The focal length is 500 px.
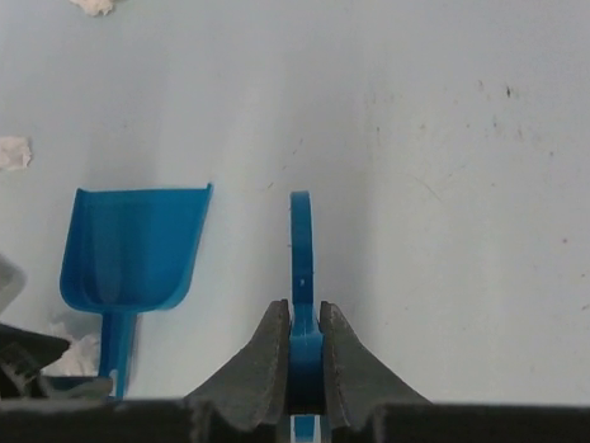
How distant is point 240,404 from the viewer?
0.246 ft

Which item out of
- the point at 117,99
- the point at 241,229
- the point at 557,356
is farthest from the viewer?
the point at 117,99

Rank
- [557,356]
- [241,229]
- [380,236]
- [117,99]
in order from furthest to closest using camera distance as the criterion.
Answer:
[117,99] > [241,229] > [380,236] > [557,356]

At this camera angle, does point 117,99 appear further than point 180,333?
Yes

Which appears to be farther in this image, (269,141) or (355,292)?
(269,141)

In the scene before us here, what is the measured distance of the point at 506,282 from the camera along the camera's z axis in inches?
13.69

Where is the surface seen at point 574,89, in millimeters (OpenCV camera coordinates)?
(215, -102, 380)

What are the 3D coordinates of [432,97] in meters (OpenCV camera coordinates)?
(0.112, -0.101, 0.408)

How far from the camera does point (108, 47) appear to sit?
51.2cm

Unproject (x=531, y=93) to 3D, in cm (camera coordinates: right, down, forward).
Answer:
(18.5, -10.0, 38.8)

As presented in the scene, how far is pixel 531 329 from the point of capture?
33.4 cm

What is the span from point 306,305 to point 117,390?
1.033 feet

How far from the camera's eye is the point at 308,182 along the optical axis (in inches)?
16.19

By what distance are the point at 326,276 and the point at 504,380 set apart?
0.147m

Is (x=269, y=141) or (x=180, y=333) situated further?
(x=269, y=141)

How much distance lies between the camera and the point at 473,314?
0.347 metres

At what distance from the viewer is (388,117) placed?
412 mm

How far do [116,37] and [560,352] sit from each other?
1.605 ft

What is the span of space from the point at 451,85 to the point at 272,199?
0.173 metres

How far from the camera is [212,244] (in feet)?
1.364

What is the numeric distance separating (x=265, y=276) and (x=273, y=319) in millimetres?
270

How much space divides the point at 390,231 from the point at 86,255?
10.36 inches

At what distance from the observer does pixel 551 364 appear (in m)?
0.324
